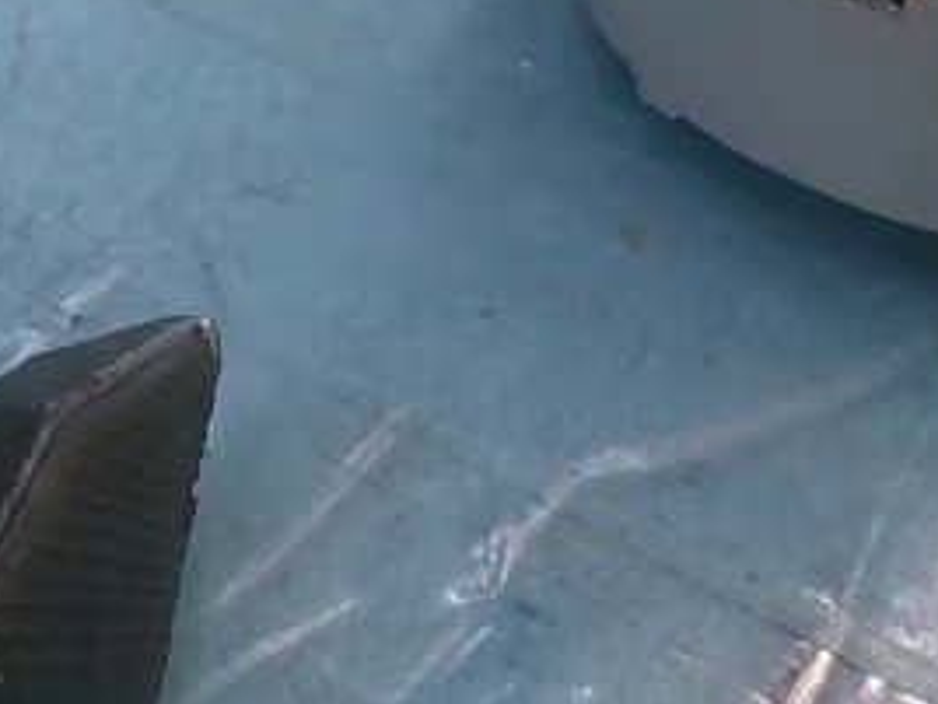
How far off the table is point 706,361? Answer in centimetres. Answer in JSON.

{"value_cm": 0.0}

